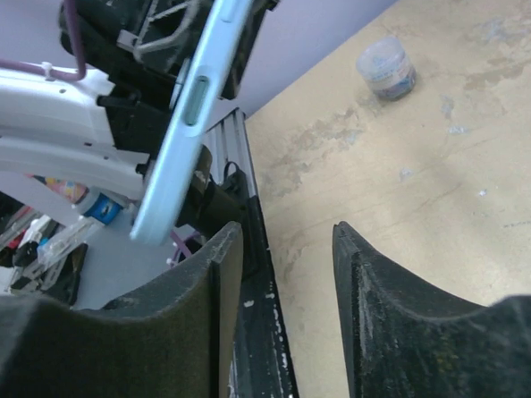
Query: How much does the wrist need to advance for the fingertips to be even with the plastic jar at (383, 64)?
Result: 31.3 cm
Query: Am I, at my fingertips, closer than 3 cm to the light blue case at (204, 80)? True or false?
Result: False
Query: What side-to-side motion aligns the claw with the plastic jar at (383, 64)?
Result: 10.8 cm right
